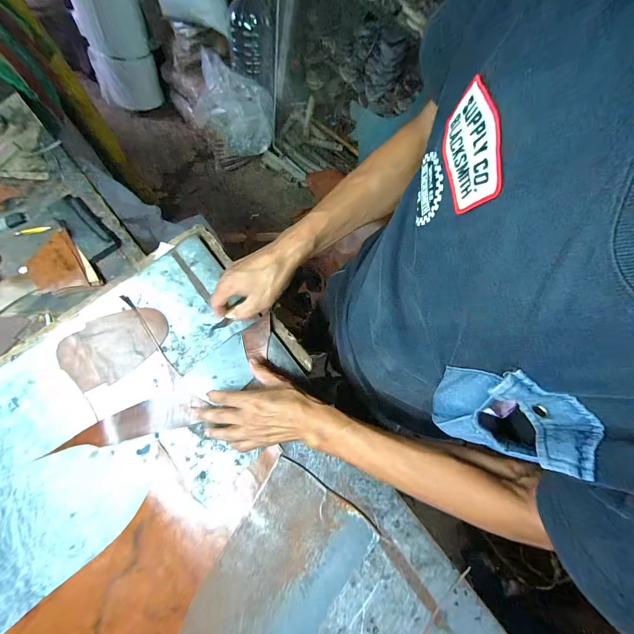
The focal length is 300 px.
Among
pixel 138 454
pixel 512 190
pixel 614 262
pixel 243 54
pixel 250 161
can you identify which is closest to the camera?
pixel 614 262

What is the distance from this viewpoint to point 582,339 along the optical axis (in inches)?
6.22

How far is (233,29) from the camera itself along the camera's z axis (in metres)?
1.27

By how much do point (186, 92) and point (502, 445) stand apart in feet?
6.69

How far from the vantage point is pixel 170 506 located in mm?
412

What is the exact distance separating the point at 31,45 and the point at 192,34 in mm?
821

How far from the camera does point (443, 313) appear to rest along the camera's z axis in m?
0.27

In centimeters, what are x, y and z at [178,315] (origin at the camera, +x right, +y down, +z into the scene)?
(-22.0, -0.2, 48.0)

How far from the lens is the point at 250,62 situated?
137.1 cm

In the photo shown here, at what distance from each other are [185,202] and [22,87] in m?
0.83

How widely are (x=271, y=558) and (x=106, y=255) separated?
1.774ft

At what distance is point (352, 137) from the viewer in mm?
1553

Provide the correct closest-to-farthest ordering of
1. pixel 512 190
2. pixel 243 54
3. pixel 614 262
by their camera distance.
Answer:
pixel 614 262
pixel 512 190
pixel 243 54

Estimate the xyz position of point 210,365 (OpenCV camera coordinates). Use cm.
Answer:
(-16.3, 7.4, 46.3)

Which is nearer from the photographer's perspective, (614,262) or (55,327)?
(614,262)

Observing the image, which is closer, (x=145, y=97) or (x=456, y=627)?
(x=456, y=627)

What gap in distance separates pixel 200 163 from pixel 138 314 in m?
1.50

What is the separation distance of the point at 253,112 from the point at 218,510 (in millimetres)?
1575

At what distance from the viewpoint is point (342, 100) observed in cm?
143.2

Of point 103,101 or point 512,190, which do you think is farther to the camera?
point 103,101

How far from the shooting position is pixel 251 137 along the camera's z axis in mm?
1454

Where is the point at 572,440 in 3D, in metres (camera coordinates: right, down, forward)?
(0.153, 0.074, 0.182)

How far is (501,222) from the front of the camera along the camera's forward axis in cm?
19.2
